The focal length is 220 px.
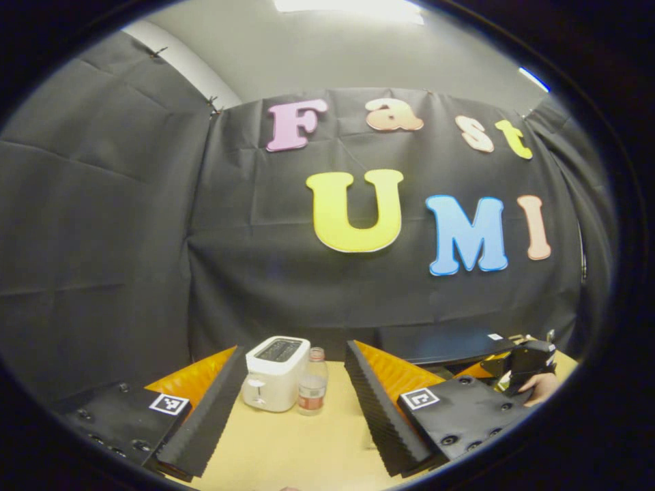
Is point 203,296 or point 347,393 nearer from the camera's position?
point 347,393

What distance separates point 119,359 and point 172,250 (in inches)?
20.31

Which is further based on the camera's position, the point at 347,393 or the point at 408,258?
the point at 408,258

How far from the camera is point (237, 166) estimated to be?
2.829ft

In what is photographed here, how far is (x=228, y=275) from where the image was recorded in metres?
0.77

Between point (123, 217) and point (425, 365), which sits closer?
point (425, 365)

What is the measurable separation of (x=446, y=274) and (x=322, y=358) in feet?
1.80

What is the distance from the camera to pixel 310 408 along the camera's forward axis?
1.277ft

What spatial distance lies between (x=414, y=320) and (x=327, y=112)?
1055 mm

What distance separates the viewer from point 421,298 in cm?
70.7

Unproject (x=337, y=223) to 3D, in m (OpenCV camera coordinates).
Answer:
(0.036, -0.087, 0.753)

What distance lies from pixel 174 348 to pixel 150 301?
0.798 ft

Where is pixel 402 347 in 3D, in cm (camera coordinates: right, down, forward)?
(29.3, 41.7, 69.4)

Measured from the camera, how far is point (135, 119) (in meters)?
0.43

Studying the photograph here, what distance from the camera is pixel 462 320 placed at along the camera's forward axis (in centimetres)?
66.7

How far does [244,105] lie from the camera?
933 millimetres

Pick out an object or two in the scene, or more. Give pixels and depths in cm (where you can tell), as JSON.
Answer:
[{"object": "white toaster", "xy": [273, 374], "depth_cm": 38.8}, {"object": "wooden table", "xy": [295, 443]}, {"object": "small bottle", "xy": [313, 390], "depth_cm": 39.0}]

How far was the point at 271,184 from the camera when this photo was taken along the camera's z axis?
0.82 metres
